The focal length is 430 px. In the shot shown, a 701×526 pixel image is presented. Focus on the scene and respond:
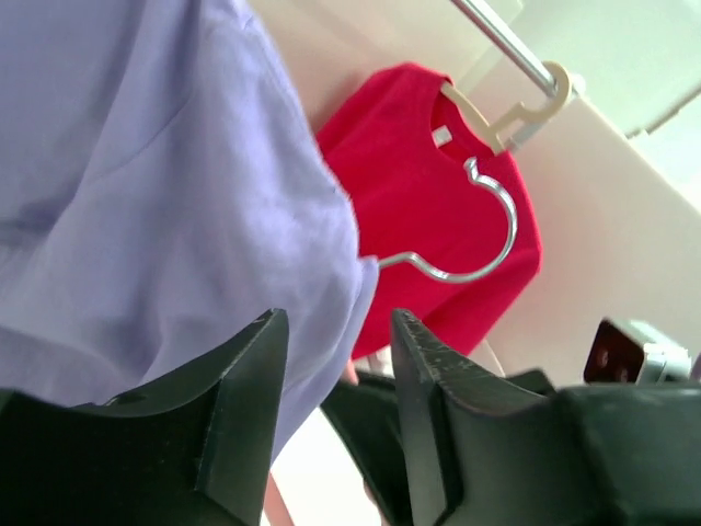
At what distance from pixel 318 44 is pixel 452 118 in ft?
0.815

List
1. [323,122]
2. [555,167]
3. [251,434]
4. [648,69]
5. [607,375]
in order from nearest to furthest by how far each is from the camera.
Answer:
[251,434] → [607,375] → [555,167] → [323,122] → [648,69]

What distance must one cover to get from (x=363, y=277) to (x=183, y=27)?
0.393 ft

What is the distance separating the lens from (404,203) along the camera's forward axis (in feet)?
2.305

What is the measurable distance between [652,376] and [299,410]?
0.164m

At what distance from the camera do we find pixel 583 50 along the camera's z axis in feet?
3.170

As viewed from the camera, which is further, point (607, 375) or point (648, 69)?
point (648, 69)

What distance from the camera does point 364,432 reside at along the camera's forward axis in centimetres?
20.7

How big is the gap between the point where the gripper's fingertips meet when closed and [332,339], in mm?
32

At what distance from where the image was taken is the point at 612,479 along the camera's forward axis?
0.100ft

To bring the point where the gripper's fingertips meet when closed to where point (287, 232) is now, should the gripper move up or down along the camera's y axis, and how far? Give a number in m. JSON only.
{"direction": "up", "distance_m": 0.031}

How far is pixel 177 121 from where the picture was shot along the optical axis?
17.6 cm

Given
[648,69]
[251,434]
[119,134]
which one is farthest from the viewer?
[648,69]

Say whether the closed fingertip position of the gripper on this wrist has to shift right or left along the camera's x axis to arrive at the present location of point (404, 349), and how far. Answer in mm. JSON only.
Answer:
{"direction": "right", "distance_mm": 20}

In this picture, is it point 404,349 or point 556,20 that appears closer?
point 404,349

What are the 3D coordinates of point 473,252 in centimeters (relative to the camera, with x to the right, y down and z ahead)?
(17.5, -2.4, 62.4)

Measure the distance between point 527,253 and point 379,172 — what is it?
285 mm

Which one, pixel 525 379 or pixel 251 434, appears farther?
pixel 525 379

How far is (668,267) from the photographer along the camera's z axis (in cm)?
61.0

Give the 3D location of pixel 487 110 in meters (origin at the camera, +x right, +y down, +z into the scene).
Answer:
(0.263, -0.311, 0.835)

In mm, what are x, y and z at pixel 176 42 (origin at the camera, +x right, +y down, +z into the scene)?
(-68, -87, 164)

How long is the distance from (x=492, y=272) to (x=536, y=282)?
7.44 inches

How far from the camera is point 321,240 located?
17.5 cm

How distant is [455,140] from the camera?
66.4 cm

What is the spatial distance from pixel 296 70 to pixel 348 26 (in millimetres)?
109

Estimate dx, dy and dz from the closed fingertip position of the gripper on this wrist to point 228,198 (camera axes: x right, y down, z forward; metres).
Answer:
(-0.043, -0.044, 0.018)

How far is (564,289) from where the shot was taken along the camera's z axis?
707 mm
